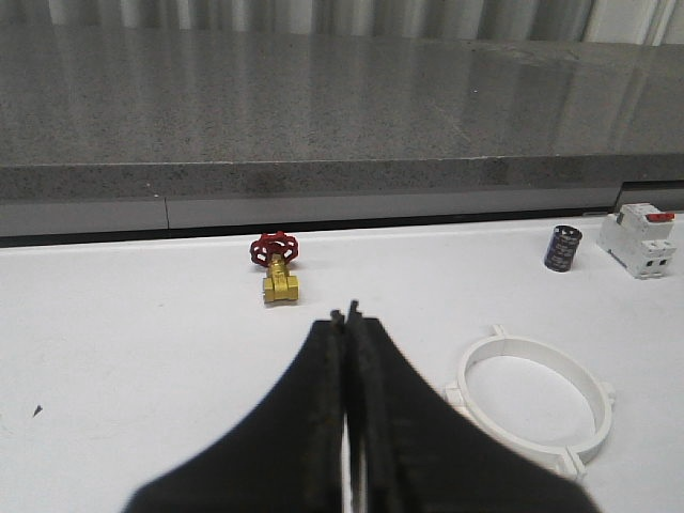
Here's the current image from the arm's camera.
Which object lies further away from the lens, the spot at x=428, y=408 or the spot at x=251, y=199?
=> the spot at x=251, y=199
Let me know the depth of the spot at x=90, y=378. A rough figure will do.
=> 432 mm
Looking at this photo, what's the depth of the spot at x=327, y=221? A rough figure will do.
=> 650 mm
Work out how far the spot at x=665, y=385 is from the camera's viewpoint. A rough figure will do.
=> 470 mm
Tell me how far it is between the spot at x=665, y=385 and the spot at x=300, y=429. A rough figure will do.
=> 503 mm
